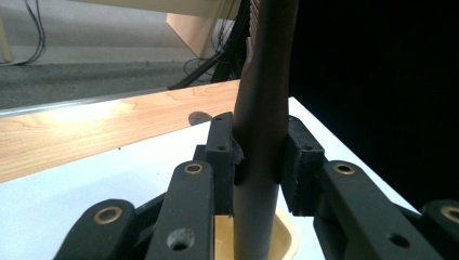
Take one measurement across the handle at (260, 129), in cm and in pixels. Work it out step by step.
Physical size ≈ 2.0 cm
Edge pixels: (233, 127), (286, 131)
Size in the image = √((286 - 233)² + (131 - 127)²) = 53 px
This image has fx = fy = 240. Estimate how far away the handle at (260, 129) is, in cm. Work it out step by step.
Depth = focal length · physical size / size in the image = 240 · 2.0 / 53 = 9.1 cm
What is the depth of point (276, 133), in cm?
8.6
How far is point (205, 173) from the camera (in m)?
0.071
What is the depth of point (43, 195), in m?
0.221
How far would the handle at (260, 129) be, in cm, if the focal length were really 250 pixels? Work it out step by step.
Depth = focal length · physical size / size in the image = 250 · 2.0 / 53 = 9.4 cm
